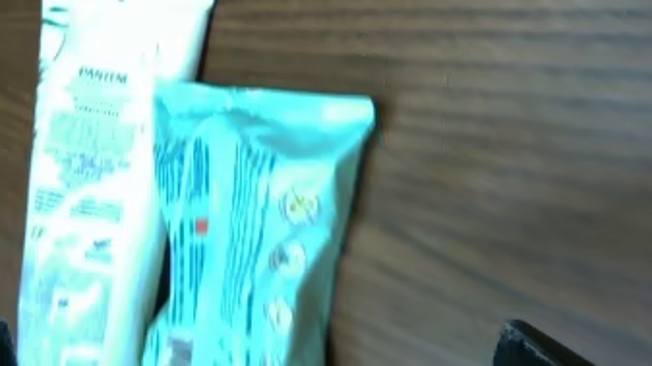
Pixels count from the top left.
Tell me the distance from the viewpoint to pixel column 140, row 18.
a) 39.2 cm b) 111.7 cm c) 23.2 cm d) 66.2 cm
c

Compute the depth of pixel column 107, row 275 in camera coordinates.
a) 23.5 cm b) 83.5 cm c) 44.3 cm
a

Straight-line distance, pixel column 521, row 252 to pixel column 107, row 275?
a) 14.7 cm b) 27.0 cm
a

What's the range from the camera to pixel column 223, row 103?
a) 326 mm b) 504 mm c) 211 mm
c

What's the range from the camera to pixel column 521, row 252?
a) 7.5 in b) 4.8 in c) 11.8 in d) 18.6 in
a

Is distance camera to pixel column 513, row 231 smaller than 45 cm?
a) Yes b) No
a

